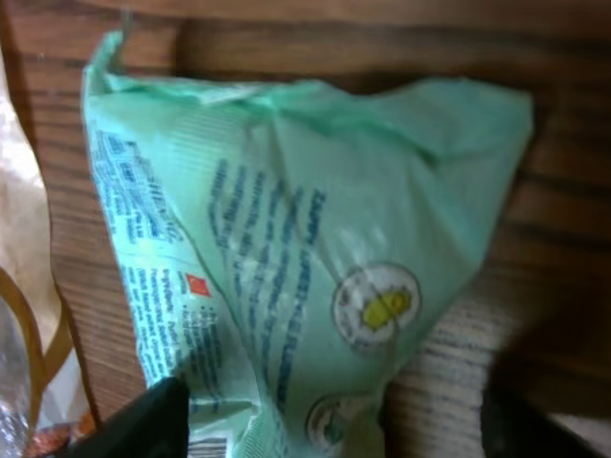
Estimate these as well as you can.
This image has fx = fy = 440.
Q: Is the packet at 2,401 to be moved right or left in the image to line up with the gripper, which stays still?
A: right
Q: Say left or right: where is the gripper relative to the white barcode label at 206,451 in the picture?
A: right
